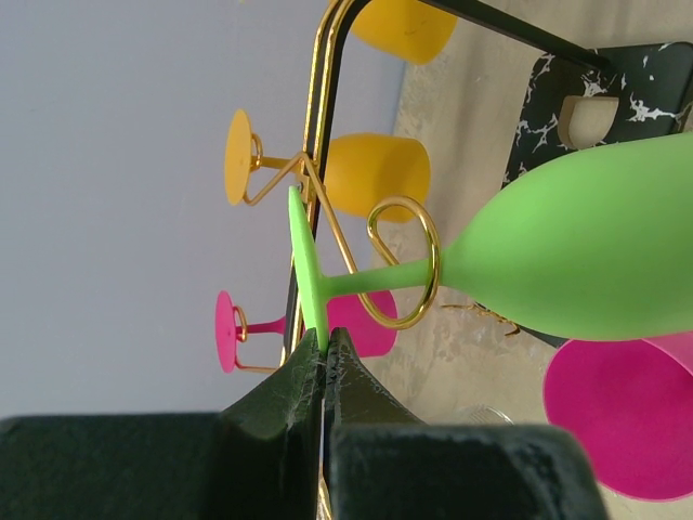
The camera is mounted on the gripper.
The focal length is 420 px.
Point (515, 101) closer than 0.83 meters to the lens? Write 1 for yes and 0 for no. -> 1
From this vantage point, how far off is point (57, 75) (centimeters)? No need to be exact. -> 44 centimeters
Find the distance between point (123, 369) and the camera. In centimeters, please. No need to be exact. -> 57 centimeters
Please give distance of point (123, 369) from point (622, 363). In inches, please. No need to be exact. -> 23 inches
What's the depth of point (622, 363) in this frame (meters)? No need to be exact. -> 0.26 meters
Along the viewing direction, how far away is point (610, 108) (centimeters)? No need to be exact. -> 35 centimeters
